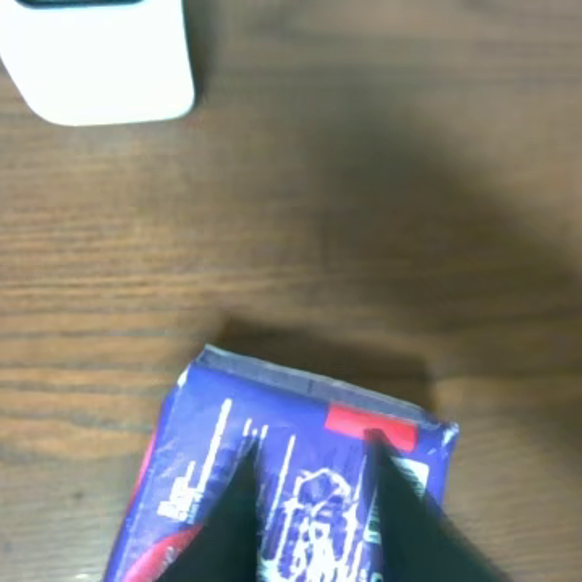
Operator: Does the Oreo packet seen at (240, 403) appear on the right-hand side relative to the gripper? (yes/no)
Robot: No.
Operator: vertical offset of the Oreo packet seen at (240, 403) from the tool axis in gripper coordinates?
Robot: 5.9 cm down.
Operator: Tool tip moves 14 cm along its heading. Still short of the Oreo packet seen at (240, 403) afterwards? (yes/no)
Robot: No.
